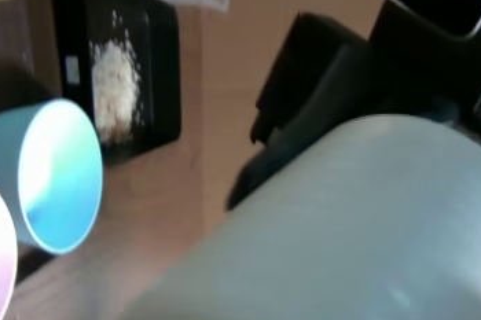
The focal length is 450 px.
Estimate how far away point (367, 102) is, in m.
0.137
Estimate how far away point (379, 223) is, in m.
0.078
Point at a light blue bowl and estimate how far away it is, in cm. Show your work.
Location: (50, 173)
Endpoints: (9, 111), (89, 231)
Size in the image = sqrt((89 - 9)^2 + (231 - 111)^2) = 144 px
Physical size ≈ 11.5 cm
Distance from the camera = focal length * physical size / size in the image = 450 * 11.5 / 144 = 35.9 cm
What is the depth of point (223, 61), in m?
0.926
